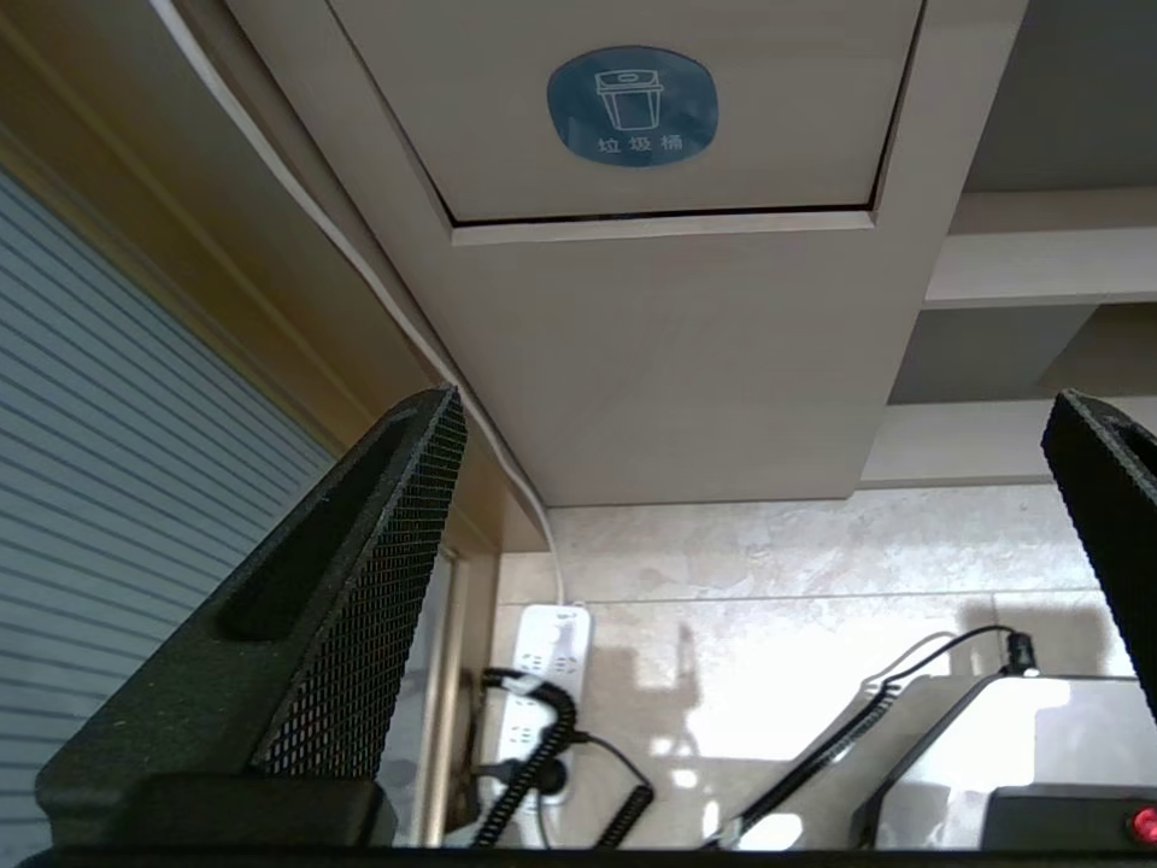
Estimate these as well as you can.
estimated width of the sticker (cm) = 9.6
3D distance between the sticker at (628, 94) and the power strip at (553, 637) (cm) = 69.3
